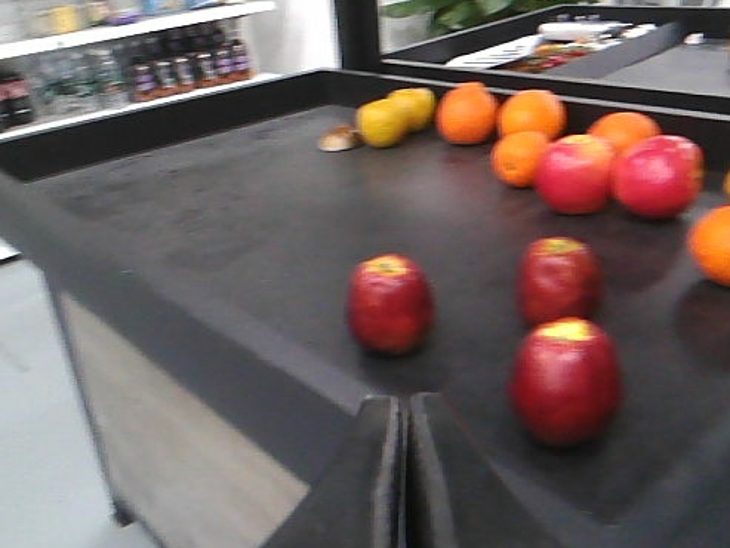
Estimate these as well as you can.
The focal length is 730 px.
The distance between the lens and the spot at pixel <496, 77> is 1316 mm.
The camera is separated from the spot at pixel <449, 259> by 793 mm.
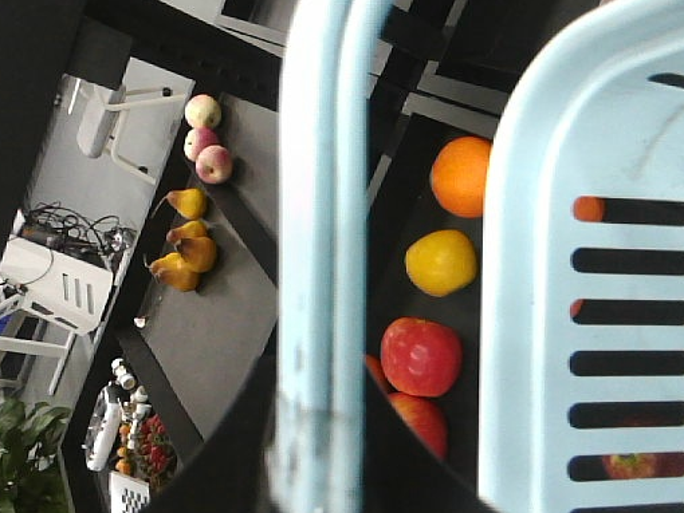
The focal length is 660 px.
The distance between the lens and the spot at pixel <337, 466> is 95 mm.
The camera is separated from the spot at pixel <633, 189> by 229 mm.
